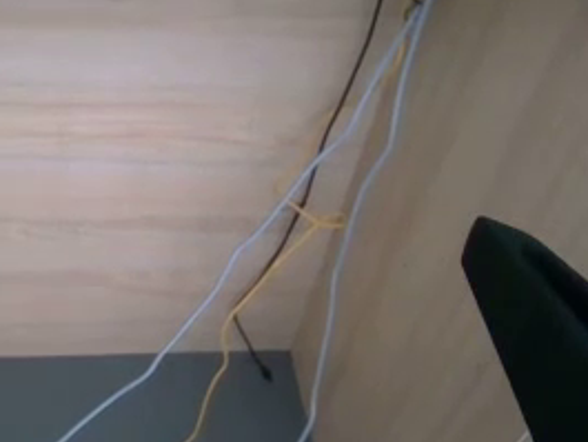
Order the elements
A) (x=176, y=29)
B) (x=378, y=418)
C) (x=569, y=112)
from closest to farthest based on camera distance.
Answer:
(x=569, y=112), (x=176, y=29), (x=378, y=418)

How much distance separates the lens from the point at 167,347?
49.45 inches

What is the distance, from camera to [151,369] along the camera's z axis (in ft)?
4.053

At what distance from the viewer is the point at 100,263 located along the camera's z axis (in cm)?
109.9

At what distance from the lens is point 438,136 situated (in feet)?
2.886

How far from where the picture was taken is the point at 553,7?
716 millimetres

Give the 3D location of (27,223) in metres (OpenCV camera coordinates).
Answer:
(-0.370, 0.003, 1.015)

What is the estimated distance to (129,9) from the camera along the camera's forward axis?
848mm

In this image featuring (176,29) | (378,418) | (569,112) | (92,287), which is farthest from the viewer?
(92,287)

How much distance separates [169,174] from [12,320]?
37.9cm

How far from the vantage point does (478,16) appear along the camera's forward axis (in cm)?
81.9

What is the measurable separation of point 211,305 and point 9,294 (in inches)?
12.67

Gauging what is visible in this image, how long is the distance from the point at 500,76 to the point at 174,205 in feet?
1.528

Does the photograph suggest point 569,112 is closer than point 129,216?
Yes

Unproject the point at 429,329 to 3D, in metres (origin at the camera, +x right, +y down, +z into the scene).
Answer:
(0.149, 0.125, 0.892)

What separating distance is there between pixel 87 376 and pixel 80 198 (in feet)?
1.146

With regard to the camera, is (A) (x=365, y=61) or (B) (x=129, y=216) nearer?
(A) (x=365, y=61)

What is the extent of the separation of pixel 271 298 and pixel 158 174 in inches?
12.53

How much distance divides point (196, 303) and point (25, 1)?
22.20 inches

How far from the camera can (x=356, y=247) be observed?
1077 millimetres

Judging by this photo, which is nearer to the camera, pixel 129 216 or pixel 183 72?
pixel 183 72

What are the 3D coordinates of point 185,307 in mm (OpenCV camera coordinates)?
(-174, 142, 1208)

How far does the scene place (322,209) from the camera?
1106mm
